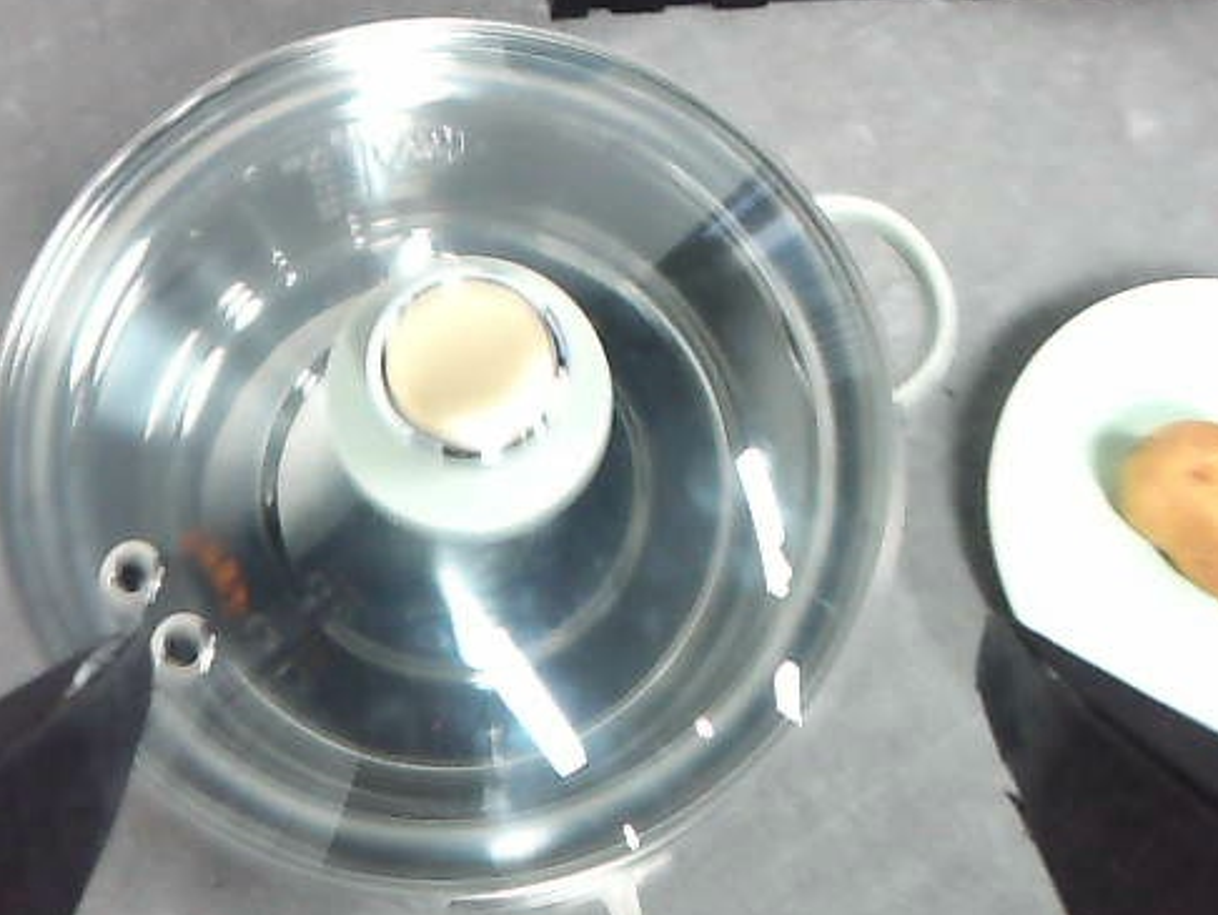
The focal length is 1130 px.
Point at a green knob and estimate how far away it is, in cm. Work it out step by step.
Position in the image: (479, 374)
Edges: (327, 386), (612, 408)
Apparent span = sqrt((612 - 327)^2 + (408 - 386)^2) = 286 px
Physical span ≈ 7.1 cm
Distance = focal length * physical span / apparent span = 1130 * 7.1 / 286 = 28.1 cm
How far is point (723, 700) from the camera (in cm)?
31.1
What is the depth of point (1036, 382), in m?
0.468
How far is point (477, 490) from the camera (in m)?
0.273
